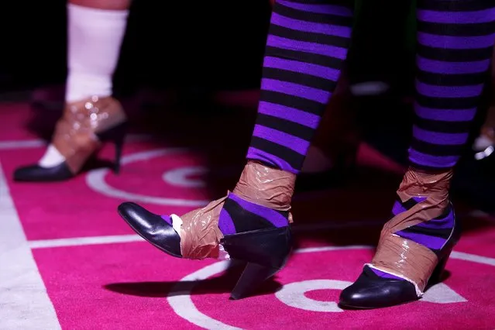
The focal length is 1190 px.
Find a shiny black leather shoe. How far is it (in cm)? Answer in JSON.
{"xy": [237, 245], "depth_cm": 164.6}
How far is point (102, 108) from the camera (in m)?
2.36
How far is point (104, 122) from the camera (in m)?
2.36
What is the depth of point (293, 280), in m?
1.76
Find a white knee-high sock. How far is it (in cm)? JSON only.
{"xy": [90, 58], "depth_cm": 234.5}
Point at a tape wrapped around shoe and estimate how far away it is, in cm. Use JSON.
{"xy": [422, 211], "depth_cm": 168.8}
